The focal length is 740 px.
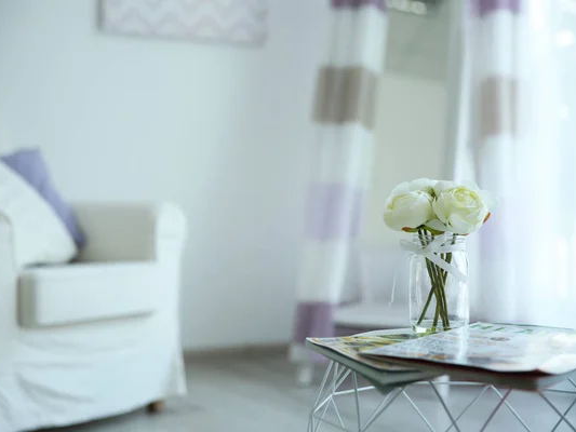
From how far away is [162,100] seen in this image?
2.95 m

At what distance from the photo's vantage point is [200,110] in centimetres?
301

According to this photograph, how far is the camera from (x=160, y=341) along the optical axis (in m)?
2.21

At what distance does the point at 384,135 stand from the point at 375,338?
1.81m

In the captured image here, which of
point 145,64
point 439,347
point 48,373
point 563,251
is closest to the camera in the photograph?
point 439,347

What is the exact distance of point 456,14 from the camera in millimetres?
2555

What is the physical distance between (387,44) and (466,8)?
15.1 inches

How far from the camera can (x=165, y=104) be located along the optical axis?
296 cm

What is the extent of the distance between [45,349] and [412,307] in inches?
43.1

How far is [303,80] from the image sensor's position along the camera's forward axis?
3207 mm

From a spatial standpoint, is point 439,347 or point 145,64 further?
point 145,64

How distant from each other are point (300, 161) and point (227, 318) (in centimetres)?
75

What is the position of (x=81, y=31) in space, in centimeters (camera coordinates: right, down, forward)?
(-79, -71, 281)

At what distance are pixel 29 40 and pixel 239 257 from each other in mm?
1188

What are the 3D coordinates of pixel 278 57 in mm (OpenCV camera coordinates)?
(-42, -677, 3148)

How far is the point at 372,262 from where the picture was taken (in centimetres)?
291

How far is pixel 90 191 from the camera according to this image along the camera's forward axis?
2.85m

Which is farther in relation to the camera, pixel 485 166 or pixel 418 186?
pixel 485 166

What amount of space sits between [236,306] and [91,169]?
829 mm

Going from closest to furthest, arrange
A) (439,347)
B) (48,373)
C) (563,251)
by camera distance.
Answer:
(439,347) → (48,373) → (563,251)

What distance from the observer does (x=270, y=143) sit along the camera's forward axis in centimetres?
315

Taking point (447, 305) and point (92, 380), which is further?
point (92, 380)

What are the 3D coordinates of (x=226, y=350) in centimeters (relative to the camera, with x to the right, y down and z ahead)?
(-26, 56, 307)
